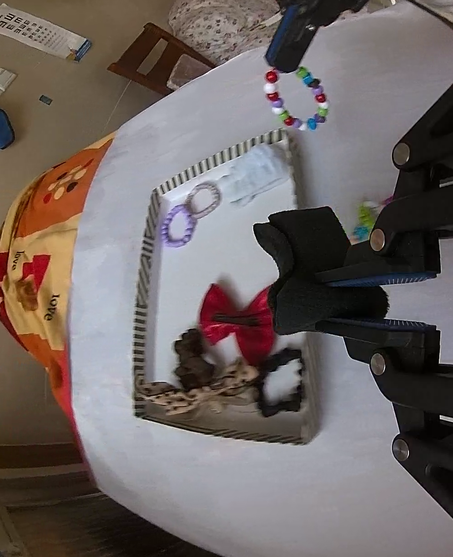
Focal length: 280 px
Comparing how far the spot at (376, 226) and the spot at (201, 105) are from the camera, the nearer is the spot at (376, 226).
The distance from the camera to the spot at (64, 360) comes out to 404 millimetres.
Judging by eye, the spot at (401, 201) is 66 millimetres from the camera.
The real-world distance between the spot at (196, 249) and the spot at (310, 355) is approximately 209 millimetres.
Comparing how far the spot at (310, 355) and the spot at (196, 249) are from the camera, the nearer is the spot at (310, 355).
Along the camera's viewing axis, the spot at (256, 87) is 407 millimetres out.
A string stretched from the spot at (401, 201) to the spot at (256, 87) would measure 465 millimetres.
